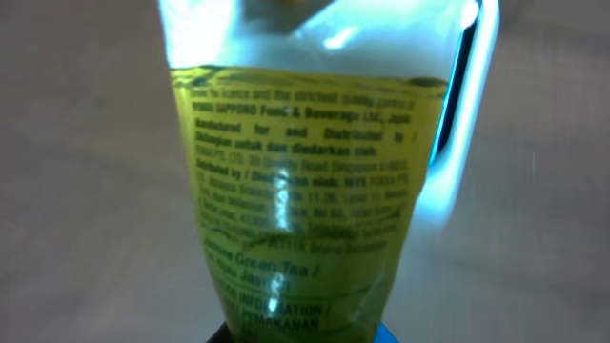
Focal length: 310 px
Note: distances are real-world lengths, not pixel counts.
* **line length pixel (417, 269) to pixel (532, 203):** 3.3 inches.
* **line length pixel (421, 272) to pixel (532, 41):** 7.0 inches.
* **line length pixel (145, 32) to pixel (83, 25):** 2.0 inches.
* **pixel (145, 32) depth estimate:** 9.1 inches.
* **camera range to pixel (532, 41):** 8.4 inches.
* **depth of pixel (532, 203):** 7.5 inches.
